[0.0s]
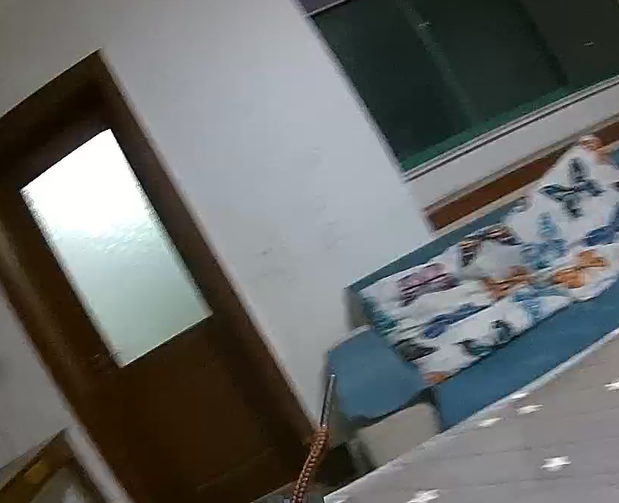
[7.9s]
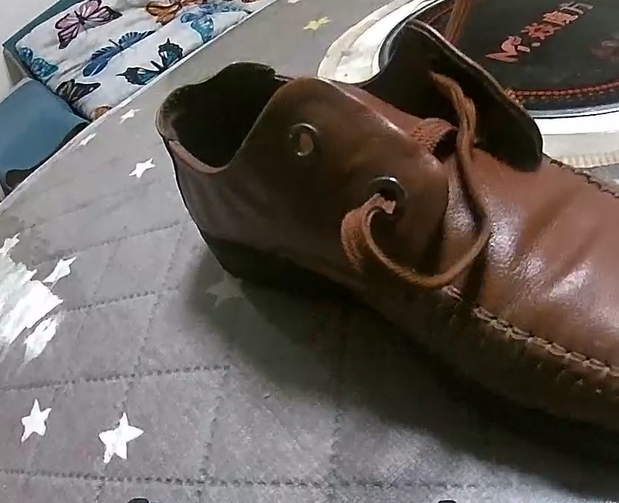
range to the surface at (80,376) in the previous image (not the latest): 2.18 meters
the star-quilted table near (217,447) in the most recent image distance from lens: 0.20 meters
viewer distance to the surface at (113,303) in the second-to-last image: 2.39 meters
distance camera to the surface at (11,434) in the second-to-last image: 2.10 meters
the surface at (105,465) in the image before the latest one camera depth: 2.10 meters
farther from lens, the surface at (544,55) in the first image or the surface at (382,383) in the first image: the surface at (544,55) in the first image
